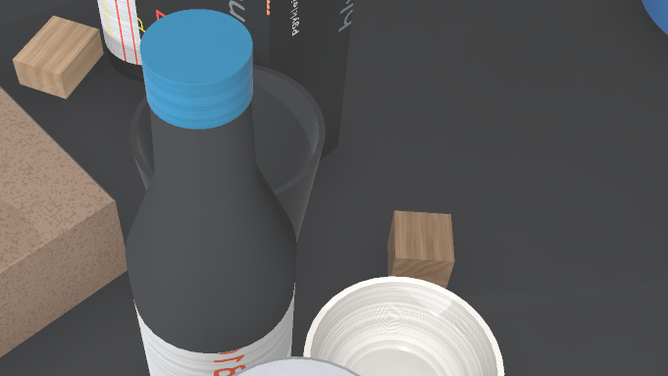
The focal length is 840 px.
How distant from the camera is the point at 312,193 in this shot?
488 millimetres

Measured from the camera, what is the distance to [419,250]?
16.96 inches

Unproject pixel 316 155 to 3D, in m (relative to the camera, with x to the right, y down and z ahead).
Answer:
(-0.008, -0.014, 0.366)

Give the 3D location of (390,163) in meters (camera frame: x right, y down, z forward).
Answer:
(0.034, -0.015, 0.507)

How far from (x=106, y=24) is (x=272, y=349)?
28.3cm

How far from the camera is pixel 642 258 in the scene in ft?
1.559

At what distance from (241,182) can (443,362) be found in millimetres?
204

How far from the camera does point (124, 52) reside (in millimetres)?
521

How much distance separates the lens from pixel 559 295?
45.6 cm

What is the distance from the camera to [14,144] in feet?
1.368

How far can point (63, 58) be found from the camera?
1.692ft

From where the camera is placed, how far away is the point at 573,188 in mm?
505
